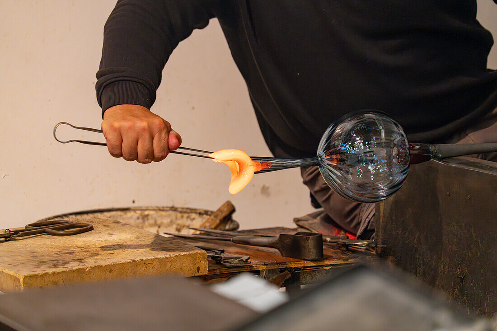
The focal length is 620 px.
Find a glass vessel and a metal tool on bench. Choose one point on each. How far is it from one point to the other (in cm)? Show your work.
Glass vessel: at (359, 156), depth ≈ 72.5 cm
Metal tool on bench: at (280, 242), depth ≈ 82.8 cm
Difference in the image plane ≈ 14.2 cm
Depth difference = 82.8 − 72.5 = 10.3 cm
Total distance = √(difference in the image plane² + depth difference²) = √(14.2² + 10.3²) = 17.5 cm
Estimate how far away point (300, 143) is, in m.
1.130
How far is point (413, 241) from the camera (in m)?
0.798
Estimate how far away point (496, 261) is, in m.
0.670
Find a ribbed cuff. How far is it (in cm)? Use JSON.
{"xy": [124, 95], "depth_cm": 85.1}
